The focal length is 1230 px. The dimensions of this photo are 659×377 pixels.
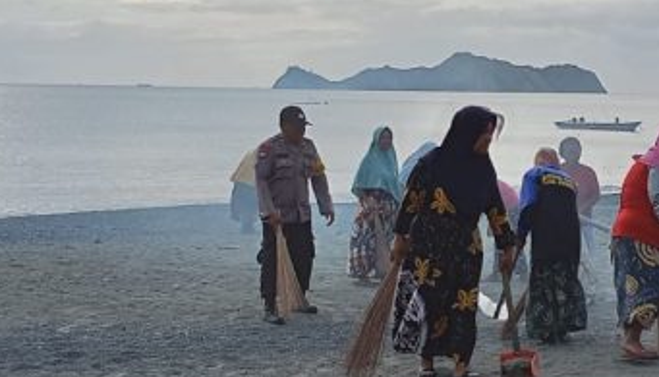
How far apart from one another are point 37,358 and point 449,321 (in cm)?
290

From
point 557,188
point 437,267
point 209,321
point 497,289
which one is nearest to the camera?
point 437,267

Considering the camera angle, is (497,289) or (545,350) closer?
(545,350)

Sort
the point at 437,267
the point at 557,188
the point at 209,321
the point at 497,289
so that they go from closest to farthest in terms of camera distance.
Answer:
the point at 437,267 < the point at 557,188 < the point at 209,321 < the point at 497,289

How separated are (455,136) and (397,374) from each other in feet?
5.04

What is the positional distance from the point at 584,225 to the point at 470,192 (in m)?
4.18

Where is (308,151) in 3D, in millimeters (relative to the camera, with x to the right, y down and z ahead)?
(-156, -276, 9322)

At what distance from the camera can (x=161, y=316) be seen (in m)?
10.0

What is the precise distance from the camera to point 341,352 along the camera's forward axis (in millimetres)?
8150

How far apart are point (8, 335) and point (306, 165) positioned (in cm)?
247

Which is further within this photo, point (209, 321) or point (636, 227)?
point (209, 321)

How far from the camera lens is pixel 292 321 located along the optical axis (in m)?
9.47

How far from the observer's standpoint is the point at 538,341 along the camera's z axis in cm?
828

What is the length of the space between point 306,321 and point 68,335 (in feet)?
5.68

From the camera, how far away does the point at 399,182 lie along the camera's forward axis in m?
11.3

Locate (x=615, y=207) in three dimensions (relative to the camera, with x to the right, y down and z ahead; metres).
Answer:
(4.81, 0.33, 20.40)

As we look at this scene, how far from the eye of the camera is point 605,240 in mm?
15426

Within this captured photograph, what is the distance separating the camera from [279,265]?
9.42 m

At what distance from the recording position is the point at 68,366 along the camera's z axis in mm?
7896

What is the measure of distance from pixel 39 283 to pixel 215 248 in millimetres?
3434

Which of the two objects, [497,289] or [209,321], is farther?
[497,289]

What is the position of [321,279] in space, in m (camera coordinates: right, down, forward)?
(-0.07, 0.89, 12.16)

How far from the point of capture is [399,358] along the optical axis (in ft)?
25.5
